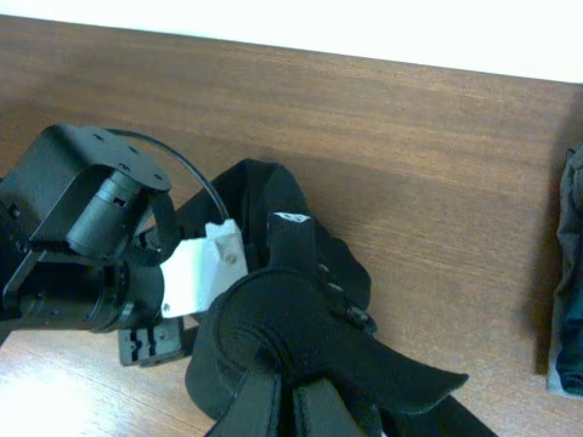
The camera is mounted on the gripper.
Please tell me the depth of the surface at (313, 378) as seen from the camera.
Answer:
0.074 m.
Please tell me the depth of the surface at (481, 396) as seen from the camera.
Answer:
0.385 m.
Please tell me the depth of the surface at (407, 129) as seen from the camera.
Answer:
0.474 m.
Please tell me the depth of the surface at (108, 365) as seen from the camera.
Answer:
0.467 m.
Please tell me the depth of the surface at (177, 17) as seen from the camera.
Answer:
0.547 m.
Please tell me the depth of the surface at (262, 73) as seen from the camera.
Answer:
0.537 m.
